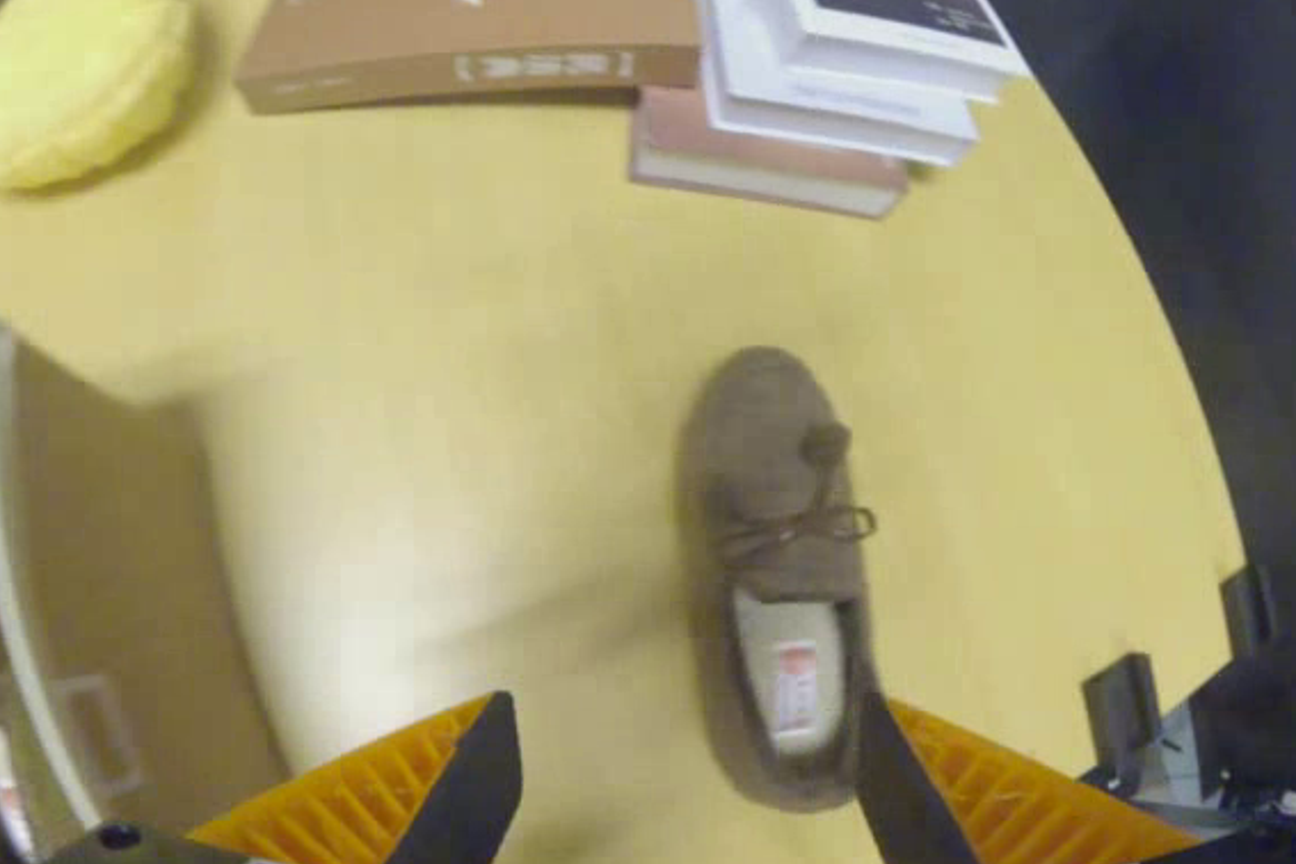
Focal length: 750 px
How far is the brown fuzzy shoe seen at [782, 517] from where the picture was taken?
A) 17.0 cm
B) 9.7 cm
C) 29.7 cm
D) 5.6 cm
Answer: C) 29.7 cm
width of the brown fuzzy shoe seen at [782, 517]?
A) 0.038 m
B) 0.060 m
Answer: B) 0.060 m
